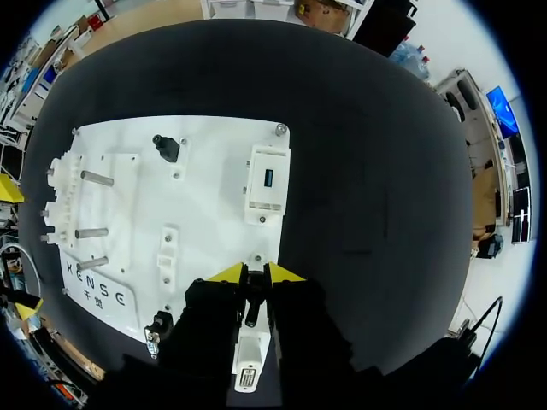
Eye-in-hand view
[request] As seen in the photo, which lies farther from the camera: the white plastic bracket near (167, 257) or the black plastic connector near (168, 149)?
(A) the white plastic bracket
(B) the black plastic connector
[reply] (A)
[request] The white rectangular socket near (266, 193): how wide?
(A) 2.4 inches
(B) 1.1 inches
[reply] (B)
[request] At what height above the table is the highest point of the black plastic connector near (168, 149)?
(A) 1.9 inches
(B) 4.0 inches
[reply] (A)
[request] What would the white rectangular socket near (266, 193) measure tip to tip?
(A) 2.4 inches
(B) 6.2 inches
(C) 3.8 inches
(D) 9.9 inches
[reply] (A)
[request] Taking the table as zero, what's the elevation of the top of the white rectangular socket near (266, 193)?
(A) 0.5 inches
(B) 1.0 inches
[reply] (B)
